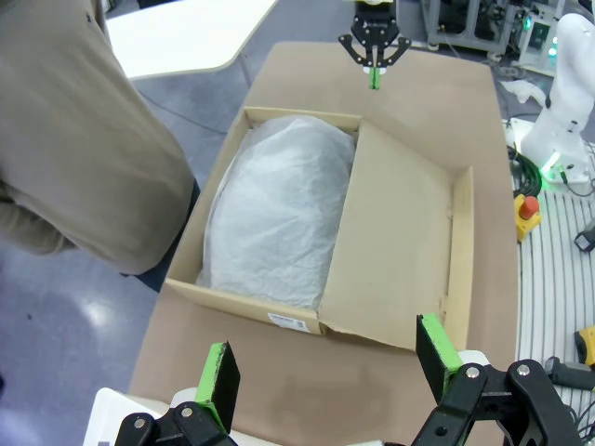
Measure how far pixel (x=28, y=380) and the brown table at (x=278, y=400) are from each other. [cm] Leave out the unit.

199.6

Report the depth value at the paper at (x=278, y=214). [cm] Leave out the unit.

47.6

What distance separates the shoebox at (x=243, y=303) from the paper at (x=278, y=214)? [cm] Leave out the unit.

13.8

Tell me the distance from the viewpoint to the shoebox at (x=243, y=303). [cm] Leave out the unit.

40.7

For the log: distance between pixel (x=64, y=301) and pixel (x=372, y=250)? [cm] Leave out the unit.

194.3

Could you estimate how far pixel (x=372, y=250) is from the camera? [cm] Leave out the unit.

44.3

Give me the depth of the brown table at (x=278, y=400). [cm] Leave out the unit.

45.6

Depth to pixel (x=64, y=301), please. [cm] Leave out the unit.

163.7

